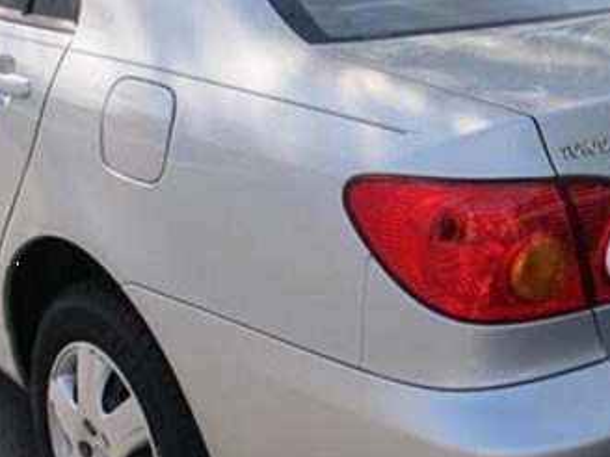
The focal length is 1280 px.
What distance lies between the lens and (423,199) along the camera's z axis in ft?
6.59

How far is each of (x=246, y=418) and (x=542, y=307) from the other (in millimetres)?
580

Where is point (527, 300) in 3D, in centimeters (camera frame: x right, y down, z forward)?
(35, 11, 202)

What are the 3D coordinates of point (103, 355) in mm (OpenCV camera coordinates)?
(-408, 257, 2647)

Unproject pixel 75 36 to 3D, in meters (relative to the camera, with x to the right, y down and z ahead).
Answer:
(-0.48, -0.40, 2.70)

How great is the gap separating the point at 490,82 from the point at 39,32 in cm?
112

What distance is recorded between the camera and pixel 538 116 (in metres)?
2.03

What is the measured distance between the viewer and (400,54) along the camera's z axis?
2.32 m

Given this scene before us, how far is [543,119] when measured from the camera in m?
2.02

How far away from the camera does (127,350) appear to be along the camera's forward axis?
254 cm

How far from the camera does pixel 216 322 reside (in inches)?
90.5

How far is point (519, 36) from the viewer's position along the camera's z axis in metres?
2.44

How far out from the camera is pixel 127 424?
2.64 meters

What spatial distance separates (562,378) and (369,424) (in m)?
0.32

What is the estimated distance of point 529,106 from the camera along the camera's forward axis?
2053 mm
